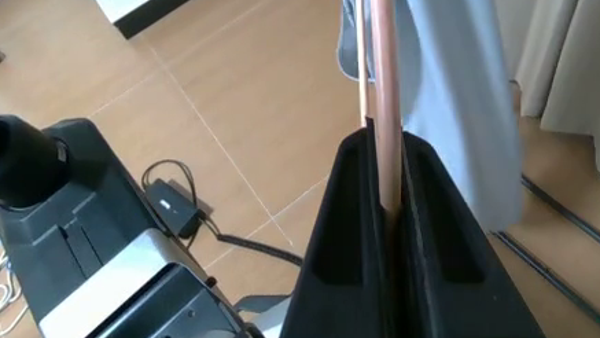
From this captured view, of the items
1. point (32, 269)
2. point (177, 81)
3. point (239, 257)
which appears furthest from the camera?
point (177, 81)

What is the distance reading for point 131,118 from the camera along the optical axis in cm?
164.6

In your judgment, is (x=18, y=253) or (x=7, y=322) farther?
(x=7, y=322)

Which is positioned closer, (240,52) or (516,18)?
(516,18)

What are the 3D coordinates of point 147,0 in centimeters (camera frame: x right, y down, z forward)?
(-59.4, -66.2, 181.9)

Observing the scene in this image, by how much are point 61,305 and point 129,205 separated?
0.114 metres

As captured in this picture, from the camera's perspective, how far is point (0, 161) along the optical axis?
46.3 centimetres

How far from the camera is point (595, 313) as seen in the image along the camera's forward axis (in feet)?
3.033

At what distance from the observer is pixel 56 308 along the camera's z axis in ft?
1.528

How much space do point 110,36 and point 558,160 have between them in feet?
5.571

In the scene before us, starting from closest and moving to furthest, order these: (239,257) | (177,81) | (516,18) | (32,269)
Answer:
(32,269), (516,18), (239,257), (177,81)

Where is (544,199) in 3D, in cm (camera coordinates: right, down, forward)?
(61.2, 7.8, 106.3)

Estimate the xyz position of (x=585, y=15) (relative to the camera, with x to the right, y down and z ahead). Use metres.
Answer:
(0.557, -0.300, 0.811)

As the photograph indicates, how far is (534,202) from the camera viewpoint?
1073 mm

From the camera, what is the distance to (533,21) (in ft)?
3.162

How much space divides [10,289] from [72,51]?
963mm

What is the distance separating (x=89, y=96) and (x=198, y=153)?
1.897ft

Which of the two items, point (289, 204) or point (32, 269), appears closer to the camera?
point (32, 269)

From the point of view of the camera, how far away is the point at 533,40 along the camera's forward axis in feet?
3.314

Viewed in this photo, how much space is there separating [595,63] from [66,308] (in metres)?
1.034

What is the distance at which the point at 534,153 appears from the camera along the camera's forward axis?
1.124 metres

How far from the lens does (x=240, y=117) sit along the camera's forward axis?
149.4 centimetres

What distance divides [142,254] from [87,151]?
160 mm
